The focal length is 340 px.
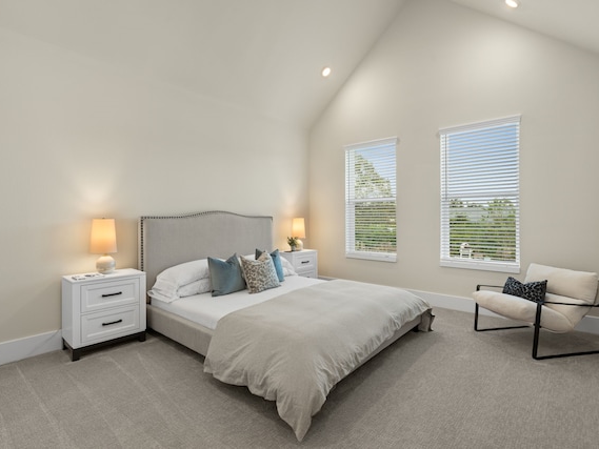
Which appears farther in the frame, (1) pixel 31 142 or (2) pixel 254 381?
(1) pixel 31 142

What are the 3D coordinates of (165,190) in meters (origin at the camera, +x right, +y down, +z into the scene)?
(-1.60, -0.40, 4.07)

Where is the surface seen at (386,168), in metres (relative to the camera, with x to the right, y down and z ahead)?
(1.33, -0.85, 5.12)

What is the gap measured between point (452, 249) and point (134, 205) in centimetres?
398

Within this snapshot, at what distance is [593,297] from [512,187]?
1.46 m

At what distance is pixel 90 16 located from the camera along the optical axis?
3.14 metres

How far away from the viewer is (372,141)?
5.19 meters

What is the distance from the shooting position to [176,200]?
13.7 feet

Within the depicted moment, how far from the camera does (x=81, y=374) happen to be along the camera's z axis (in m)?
2.73

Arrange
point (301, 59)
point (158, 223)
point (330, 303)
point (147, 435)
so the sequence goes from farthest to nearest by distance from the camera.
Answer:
point (301, 59) → point (158, 223) → point (330, 303) → point (147, 435)

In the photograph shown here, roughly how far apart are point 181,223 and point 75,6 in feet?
7.39

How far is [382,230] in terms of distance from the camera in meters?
5.18

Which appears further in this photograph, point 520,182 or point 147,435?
point 520,182

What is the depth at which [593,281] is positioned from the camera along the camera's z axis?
306 centimetres

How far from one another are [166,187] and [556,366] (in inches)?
168

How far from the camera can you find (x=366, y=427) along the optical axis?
6.63 ft

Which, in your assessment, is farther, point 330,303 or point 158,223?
point 158,223

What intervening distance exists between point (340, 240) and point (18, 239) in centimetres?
414

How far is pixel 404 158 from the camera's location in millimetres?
4861

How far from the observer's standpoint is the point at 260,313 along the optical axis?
8.67 feet

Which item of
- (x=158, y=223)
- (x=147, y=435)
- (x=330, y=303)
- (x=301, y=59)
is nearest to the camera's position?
(x=147, y=435)

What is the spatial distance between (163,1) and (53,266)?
2771 millimetres

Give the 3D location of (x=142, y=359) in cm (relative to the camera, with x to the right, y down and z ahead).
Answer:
(-139, 119, 301)
